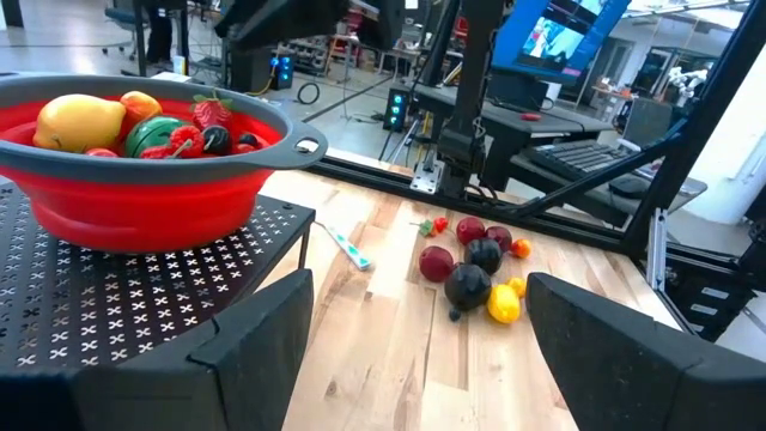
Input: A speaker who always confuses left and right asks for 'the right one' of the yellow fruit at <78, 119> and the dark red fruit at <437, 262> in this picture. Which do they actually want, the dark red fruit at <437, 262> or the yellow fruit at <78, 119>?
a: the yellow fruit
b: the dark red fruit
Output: a: the yellow fruit
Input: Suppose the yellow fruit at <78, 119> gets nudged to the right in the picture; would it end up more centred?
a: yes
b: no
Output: a: yes
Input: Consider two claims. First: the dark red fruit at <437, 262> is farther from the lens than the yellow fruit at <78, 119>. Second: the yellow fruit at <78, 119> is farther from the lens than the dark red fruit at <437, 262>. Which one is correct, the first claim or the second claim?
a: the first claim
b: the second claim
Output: a: the first claim
